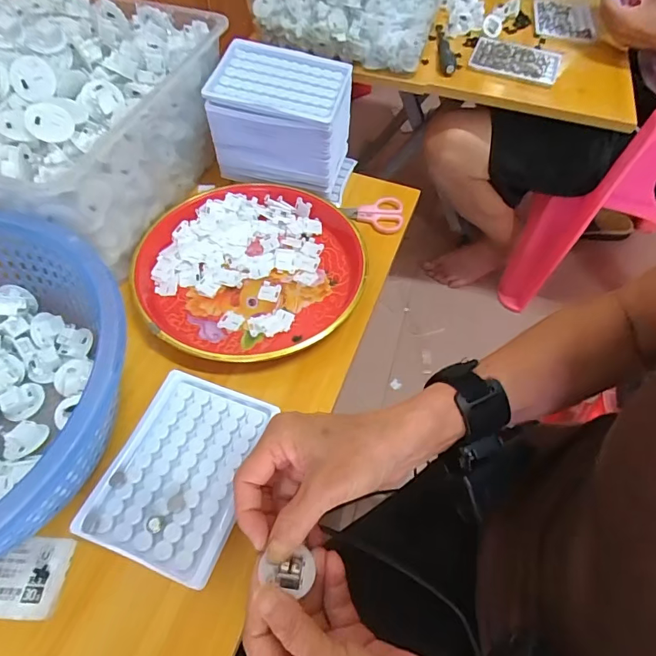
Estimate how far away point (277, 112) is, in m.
0.447
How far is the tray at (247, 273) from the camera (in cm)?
44.6
